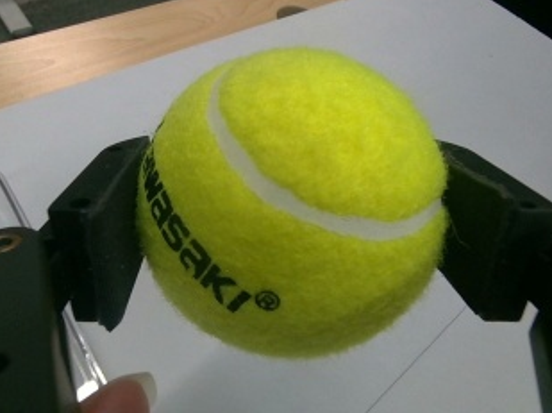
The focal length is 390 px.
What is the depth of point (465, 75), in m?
0.39
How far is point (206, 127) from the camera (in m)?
0.08
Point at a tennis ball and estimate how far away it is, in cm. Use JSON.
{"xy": [292, 220], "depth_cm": 6.9}
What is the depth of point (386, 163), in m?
0.07
